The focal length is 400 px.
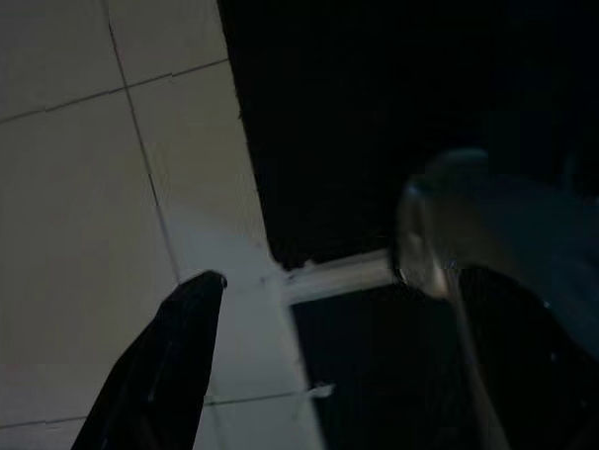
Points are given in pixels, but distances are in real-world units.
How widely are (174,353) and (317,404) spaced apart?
60.7 cm

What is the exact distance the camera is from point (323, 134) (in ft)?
1.57

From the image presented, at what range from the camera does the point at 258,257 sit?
0.57 meters

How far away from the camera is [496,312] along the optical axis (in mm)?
90

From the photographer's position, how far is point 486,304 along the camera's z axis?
0.09 m

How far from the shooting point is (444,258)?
0.646 ft

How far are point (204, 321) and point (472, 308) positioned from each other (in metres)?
0.07

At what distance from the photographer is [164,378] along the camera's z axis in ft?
0.24

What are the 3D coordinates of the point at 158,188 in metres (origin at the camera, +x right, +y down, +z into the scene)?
(-0.202, -0.053, 0.576)

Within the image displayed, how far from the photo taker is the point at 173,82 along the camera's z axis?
1.798 feet

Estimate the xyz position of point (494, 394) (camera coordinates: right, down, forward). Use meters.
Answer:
(0.043, 0.037, 0.089)

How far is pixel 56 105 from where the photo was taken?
58.3cm

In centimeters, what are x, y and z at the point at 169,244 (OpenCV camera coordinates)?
(-19.1, 2.9, 59.1)

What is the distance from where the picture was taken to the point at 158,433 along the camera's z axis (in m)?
0.07

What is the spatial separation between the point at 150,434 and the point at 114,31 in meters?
0.62
